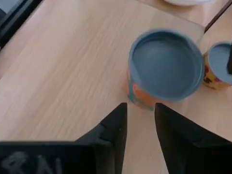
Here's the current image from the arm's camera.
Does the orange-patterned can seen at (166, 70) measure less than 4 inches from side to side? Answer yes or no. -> yes
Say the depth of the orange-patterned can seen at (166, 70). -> Estimated at 5.2 inches.
